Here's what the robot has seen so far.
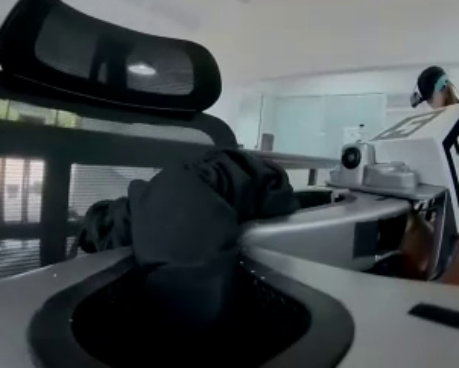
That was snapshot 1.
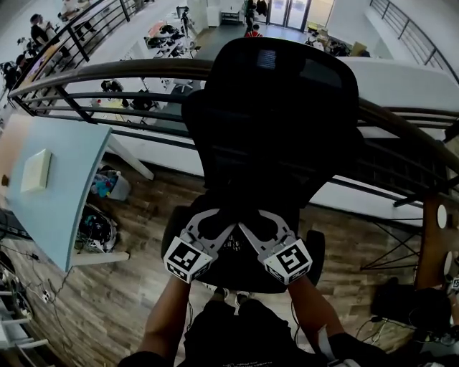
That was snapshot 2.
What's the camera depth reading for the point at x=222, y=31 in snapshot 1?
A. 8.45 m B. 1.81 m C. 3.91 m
C. 3.91 m

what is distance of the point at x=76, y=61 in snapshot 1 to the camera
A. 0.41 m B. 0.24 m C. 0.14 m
B. 0.24 m

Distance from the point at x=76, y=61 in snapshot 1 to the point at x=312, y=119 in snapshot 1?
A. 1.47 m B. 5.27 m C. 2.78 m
B. 5.27 m

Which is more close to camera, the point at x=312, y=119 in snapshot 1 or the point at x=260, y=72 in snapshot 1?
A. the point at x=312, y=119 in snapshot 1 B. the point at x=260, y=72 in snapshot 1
B. the point at x=260, y=72 in snapshot 1

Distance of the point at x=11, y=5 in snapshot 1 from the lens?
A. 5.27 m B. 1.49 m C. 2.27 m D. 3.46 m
C. 2.27 m

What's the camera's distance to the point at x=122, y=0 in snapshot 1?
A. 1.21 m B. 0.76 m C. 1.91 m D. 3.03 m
D. 3.03 m

